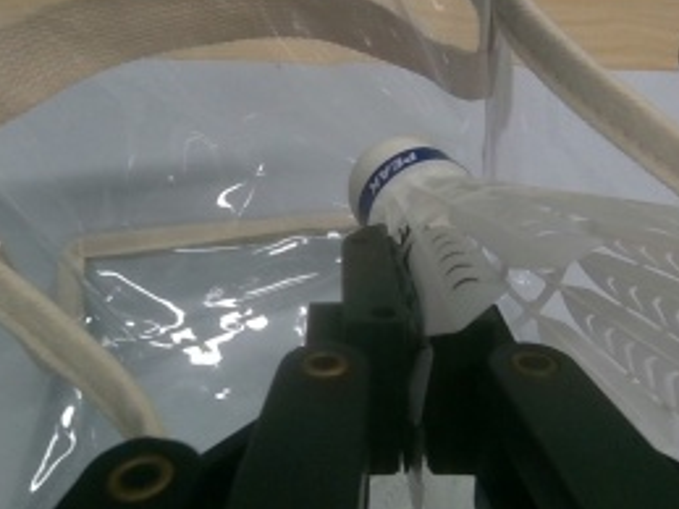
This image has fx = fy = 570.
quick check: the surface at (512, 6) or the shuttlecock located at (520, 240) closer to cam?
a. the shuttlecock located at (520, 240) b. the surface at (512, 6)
a. the shuttlecock located at (520, 240)
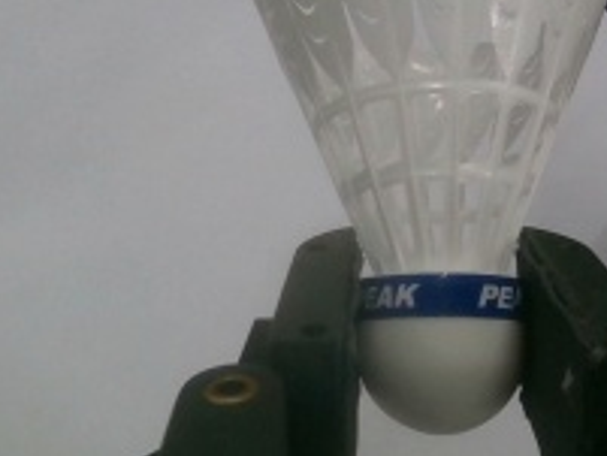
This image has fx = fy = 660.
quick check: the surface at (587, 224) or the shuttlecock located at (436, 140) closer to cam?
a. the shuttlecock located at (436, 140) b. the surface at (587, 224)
a. the shuttlecock located at (436, 140)
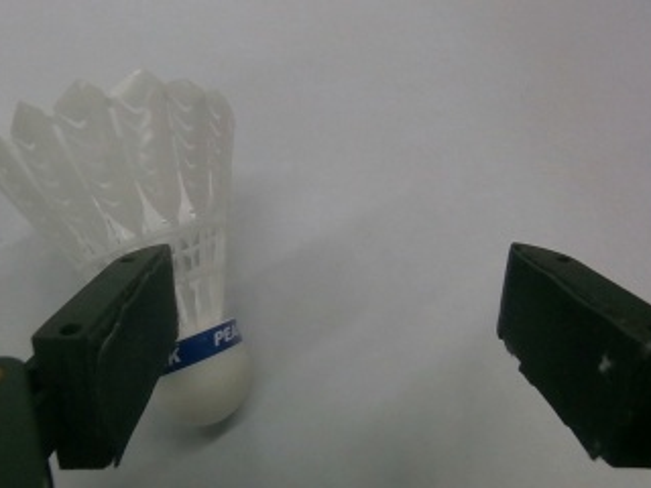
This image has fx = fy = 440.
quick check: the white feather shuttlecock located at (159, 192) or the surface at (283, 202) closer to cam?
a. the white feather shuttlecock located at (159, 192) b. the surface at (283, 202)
a. the white feather shuttlecock located at (159, 192)
